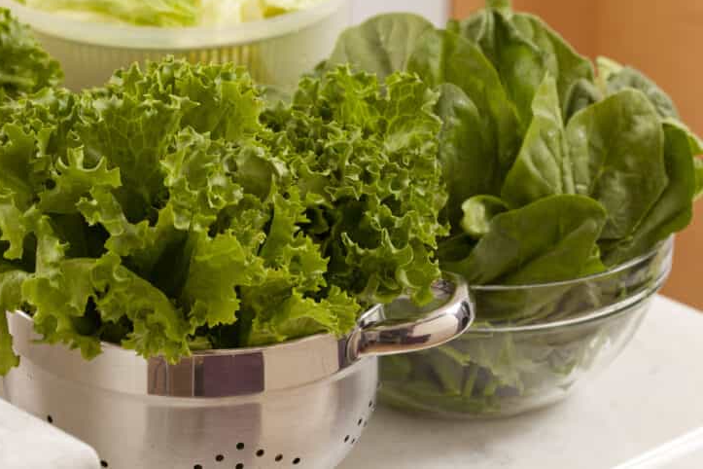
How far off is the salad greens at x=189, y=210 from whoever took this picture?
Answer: About 102 cm from the camera.
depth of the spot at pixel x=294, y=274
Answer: I'd say 104 cm.
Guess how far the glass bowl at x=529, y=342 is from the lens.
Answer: Around 117 cm.
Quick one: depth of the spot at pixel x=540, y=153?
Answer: 117 cm.
